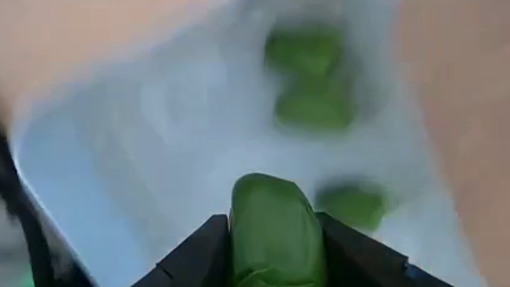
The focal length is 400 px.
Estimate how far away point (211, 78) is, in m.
0.211
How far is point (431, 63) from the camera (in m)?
0.210
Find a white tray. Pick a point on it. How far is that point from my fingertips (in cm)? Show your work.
Where the fingertips would meet: pixel (266, 237), depth ~ 11.0 cm
White tray: pixel (135, 150), depth ~ 21.9 cm
Forward = object depth - fingertip depth = 21.9 - 11.0 = 10.9 cm
Right of the fingertips ~ -6.2 cm
Down from the fingertips ~ -2.9 cm
Straight-line distance = sqrt(forward**2 + right**2 + down**2) = sqrt(10.9**2 + (-6.2)**2 + (-2.9)**2) = 12.9 cm
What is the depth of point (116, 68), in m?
0.210
